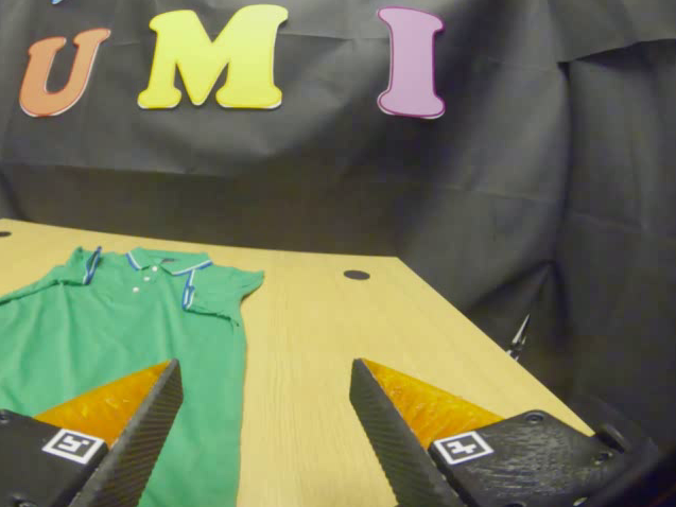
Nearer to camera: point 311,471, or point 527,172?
point 311,471
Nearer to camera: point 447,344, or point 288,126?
point 447,344
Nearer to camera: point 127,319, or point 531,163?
point 127,319
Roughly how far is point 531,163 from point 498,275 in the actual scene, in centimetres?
about 31.0 cm
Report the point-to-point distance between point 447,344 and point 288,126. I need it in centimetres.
about 55.0 cm
